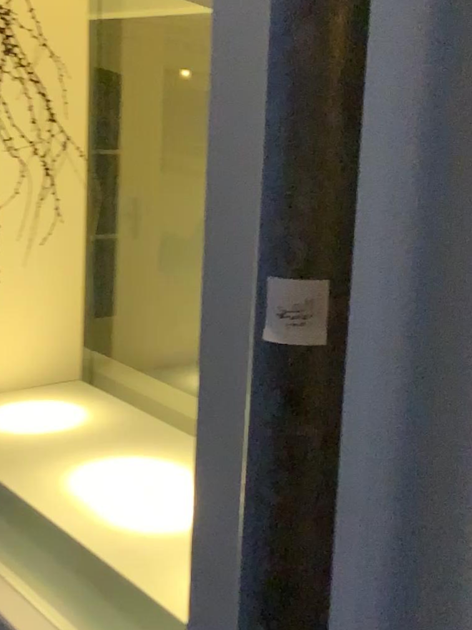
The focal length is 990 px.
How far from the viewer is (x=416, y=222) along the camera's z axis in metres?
0.82

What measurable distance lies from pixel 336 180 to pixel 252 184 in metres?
0.27

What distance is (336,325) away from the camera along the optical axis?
0.77m

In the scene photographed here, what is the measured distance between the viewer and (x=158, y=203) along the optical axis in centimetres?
256

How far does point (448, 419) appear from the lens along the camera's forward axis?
0.82m

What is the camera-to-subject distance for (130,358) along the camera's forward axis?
265cm

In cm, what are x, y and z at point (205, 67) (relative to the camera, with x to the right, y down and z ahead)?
(-3, -26, 103)

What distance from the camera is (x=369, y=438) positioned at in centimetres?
90

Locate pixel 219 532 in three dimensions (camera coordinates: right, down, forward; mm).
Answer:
(-17, 233, 1098)

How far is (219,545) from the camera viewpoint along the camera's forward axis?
110 centimetres

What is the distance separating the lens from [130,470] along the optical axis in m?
2.13

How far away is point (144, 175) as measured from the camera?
8.67 ft

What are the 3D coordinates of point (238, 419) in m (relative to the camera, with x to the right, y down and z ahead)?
(0.00, 0.11, 1.07)
